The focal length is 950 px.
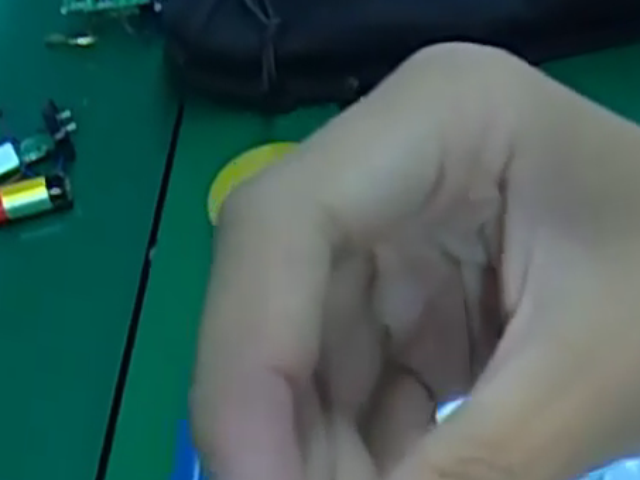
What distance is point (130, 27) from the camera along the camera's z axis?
0.502m

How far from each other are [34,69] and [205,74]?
0.098 metres

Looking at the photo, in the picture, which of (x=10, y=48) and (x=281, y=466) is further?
(x=10, y=48)

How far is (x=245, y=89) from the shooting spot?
460mm

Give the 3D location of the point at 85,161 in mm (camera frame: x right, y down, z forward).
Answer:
(-110, -37, 459)

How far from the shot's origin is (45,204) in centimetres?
43.6

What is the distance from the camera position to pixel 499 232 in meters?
0.151

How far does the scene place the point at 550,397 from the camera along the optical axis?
0.135 metres

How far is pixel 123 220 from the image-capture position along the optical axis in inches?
17.87

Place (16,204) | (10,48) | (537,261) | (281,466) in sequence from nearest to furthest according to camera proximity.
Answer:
1. (281,466)
2. (537,261)
3. (16,204)
4. (10,48)

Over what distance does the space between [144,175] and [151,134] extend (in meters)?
0.022

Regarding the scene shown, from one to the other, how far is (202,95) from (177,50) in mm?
25

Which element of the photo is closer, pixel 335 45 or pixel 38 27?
pixel 335 45

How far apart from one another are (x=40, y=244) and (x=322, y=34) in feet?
0.527

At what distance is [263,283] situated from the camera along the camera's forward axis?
121 millimetres

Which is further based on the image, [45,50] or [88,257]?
[45,50]

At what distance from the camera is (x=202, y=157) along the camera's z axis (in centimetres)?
47.0

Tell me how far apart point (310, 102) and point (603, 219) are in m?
0.325

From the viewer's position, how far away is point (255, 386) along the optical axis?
0.114 m

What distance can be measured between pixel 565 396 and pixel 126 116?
37.3 centimetres

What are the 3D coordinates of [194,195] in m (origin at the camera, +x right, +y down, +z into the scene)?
(-0.061, -0.022, 0.469)

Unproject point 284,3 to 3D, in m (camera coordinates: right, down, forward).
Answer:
(-0.016, -0.110, 0.440)

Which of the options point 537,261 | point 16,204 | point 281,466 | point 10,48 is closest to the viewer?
point 281,466
